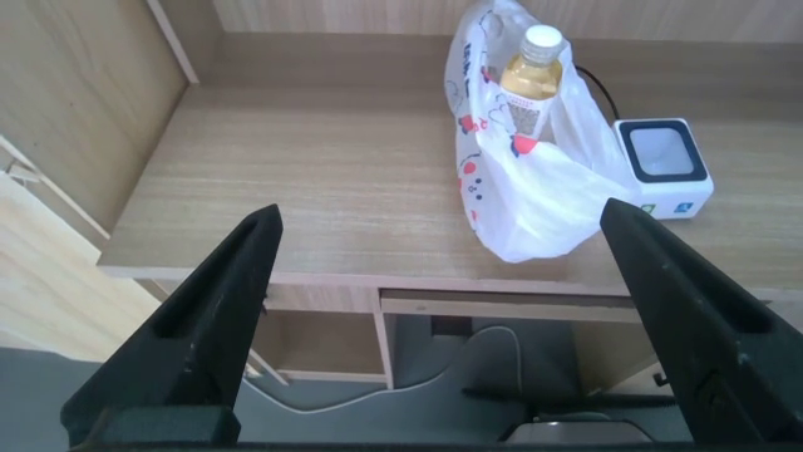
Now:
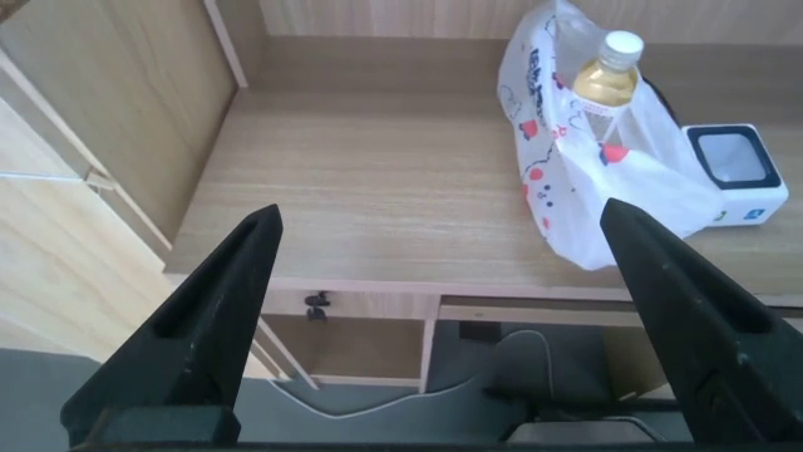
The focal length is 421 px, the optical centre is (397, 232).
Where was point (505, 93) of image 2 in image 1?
[450, 88]
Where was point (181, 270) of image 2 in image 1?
[116, 263]
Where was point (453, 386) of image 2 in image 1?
[422, 382]
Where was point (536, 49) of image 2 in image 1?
[469, 44]
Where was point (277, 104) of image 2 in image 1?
[226, 100]
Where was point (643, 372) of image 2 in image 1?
[606, 367]
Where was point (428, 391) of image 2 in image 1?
[396, 386]
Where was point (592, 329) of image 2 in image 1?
[563, 325]
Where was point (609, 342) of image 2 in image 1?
[578, 338]
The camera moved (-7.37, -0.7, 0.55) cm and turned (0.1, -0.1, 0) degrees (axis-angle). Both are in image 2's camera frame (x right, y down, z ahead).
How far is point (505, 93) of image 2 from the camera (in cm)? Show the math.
In image 1: (450, 88)
Lens distortion: small
With the camera's turn undone = (450, 88) rotated by (-0.1, 0.1, 0) degrees = (451, 89)
Disparity in x = 451 - 505 = -54 px
Pixels from centre = 451 - 397 = 54 px
Depth = (focal length * move right - pixels from centre * move ahead) / disparity = (421 * (-7.37) - 54 * 0.55) / (-54) = (-3102.77 - 29.7) / (-54) = -3132.47 / (-54) = 58.0 cm
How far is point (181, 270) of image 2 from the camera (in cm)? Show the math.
In image 1: (116, 263)
Lens distortion: small
With the camera's turn undone = (116, 263) rotated by (-0.1, 0.1, 0) degrees = (117, 264)
Disparity in x = 117 - 181 = -64 px
Pixels from centre = 117 - 397 = -280 px
Depth = (focal length * move right - pixels from centre * move ahead) / disparity = (421 * (-7.37) - (-280) * 0.55) / (-64) = (-3102.77 - (-154)) / (-64) = -2948.77 / (-64) = 46.1 cm
